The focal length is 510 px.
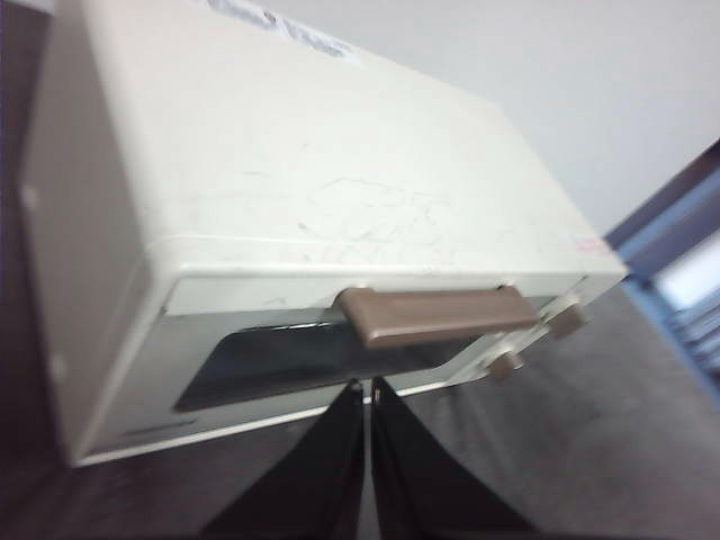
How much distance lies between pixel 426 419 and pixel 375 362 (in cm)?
16.2

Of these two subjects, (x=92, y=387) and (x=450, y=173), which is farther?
(x=450, y=173)

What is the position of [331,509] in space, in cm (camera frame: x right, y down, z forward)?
(-0.5, 3.3, 7.1)

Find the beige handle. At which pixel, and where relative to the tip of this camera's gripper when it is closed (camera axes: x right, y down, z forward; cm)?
(434,315), offset (3.2, -0.5, 11.4)

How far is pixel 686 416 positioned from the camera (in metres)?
0.778

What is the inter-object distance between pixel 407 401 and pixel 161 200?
35.4 centimetres

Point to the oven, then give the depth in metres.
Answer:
(291, 170), 0.232 metres

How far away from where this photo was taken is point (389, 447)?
8.6 centimetres

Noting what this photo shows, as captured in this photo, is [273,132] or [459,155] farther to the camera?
[459,155]

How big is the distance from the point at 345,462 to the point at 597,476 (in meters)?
0.585

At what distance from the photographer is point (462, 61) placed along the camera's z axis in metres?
0.747

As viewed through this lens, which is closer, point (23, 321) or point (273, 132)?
point (273, 132)

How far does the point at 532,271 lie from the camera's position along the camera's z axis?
0.309 meters

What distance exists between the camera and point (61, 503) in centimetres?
28.3

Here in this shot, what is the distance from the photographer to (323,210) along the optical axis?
227 mm

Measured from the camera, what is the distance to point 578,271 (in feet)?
1.142

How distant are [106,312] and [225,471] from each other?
180 millimetres

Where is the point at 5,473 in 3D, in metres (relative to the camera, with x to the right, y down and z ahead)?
(-0.197, 0.110, 0.276)

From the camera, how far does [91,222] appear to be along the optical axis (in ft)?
0.727
